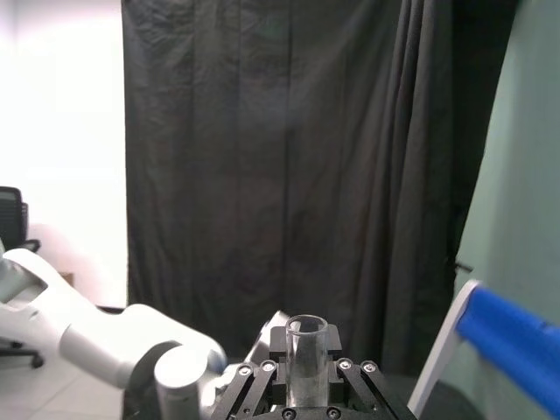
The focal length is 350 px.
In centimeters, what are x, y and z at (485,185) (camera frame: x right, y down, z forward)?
(67.8, -10.0, 115.0)

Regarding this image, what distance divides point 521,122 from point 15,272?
1.232 m

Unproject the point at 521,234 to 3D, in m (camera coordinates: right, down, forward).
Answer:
(0.668, 0.052, 0.956)

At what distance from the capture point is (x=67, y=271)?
238.9 centimetres

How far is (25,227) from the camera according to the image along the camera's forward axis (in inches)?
86.51

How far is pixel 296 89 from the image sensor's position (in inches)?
47.26

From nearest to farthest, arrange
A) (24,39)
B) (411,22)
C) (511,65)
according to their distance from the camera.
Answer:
(411,22)
(511,65)
(24,39)

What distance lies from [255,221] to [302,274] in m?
0.257

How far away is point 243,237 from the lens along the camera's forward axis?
1.287m

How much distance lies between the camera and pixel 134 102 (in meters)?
1.391

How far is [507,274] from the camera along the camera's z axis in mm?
1012

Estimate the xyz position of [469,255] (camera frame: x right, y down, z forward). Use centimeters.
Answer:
(66.7, 14.2, 122.8)

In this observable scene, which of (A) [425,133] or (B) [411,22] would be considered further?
(B) [411,22]

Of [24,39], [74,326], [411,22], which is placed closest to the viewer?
[74,326]

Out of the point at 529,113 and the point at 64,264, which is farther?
the point at 64,264

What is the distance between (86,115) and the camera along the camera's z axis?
7.433ft

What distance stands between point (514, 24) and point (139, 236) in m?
1.486

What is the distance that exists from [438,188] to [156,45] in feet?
3.898

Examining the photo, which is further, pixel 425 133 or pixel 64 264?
pixel 64 264

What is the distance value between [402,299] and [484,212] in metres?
0.521

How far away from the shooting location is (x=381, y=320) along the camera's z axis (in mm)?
994

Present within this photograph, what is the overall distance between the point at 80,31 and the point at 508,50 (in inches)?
96.13

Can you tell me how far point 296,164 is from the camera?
1219mm
